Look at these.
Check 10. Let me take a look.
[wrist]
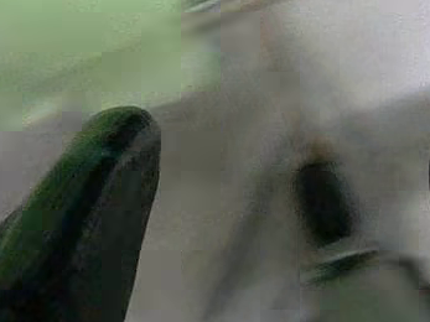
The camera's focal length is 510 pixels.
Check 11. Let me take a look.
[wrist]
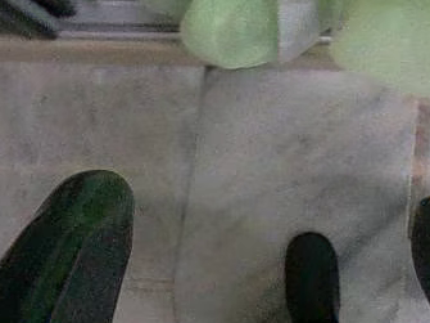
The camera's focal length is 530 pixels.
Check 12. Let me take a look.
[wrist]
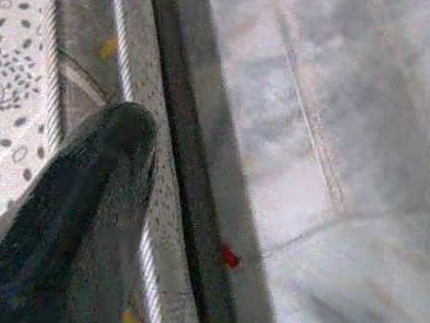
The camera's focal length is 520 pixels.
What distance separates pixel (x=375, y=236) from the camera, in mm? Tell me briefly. Its depth is about 696 millimetres.
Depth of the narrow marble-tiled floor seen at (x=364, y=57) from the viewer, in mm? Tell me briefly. 752 millimetres or so.
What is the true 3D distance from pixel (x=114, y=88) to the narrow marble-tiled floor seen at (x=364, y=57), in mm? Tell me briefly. It's about 452 millimetres.
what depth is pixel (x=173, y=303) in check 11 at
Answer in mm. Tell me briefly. Somewhere near 705 millimetres.
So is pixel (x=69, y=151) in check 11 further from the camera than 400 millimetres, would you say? yes
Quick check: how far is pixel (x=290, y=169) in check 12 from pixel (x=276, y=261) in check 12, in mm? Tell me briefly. It's about 127 millimetres.
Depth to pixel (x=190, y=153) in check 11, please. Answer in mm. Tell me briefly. The camera is 704 millimetres from pixel (x=190, y=153) in check 11.
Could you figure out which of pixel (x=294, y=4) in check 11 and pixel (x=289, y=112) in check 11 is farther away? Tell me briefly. Pixel (x=289, y=112) in check 11 is more distant.
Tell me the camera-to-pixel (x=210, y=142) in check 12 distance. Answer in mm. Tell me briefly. Looks like 771 millimetres.
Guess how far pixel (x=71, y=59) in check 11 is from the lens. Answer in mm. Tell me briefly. It's 715 millimetres away.
